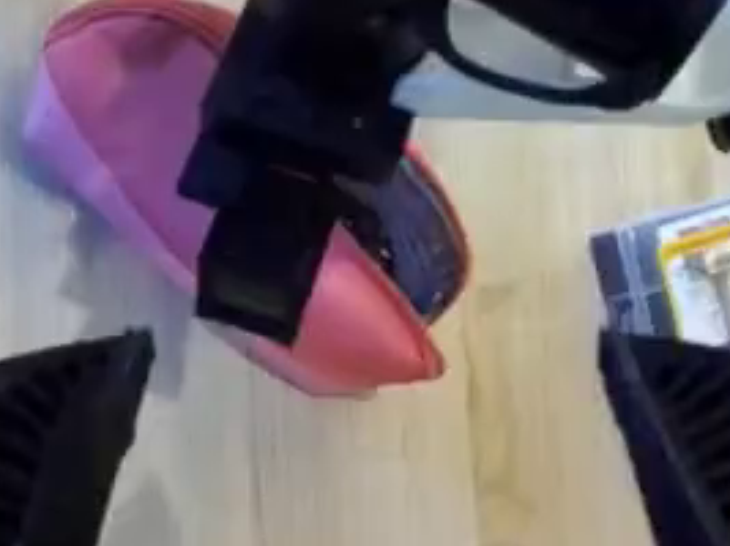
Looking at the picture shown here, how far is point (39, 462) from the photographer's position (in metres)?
0.141

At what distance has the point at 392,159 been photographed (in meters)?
0.324

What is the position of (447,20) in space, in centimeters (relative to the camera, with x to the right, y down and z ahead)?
(2.5, -7.6, 29.9)

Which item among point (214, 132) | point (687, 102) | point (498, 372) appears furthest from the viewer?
point (498, 372)

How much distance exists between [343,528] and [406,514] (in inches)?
1.55

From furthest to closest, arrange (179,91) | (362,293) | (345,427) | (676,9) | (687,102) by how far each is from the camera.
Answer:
(345,427) > (362,293) > (179,91) > (687,102) > (676,9)

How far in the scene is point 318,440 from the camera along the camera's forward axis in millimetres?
517

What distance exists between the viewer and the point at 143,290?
479 millimetres

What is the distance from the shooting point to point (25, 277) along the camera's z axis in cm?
45.2

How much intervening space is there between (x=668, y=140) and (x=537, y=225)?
0.460ft

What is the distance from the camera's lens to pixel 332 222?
1.119ft

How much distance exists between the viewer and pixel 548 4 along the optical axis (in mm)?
253

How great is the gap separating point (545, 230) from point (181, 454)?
26.7cm

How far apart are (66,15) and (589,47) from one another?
10.19 inches

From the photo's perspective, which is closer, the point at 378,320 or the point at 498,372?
the point at 378,320

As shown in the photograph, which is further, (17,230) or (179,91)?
(17,230)

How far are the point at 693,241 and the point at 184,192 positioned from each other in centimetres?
39.7

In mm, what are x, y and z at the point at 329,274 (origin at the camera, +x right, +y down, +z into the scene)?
(-16, 1, 446)

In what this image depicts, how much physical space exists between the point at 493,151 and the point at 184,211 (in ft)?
0.759

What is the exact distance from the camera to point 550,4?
0.253 metres

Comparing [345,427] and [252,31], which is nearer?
[252,31]

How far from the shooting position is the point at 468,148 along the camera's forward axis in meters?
0.594

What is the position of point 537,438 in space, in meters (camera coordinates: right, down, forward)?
(0.102, 0.098, 0.592)
